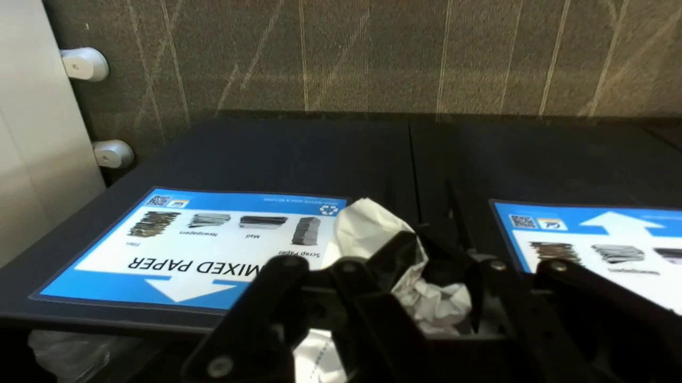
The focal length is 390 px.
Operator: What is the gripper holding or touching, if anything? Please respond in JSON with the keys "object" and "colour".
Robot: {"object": "crumpled paper-like material", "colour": "white"}
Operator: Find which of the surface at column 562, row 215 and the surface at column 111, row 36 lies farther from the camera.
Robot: surface at column 111, row 36
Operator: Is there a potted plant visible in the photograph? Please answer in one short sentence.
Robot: No, there is no potted plant visible.
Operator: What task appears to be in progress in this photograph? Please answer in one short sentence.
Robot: The gripper appears to be disposing of crumpled white material at a recycling bin.
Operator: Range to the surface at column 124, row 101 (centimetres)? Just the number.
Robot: 96.2
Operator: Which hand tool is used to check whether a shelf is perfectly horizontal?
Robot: A spirit level
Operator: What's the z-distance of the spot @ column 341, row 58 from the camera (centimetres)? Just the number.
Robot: 85.0
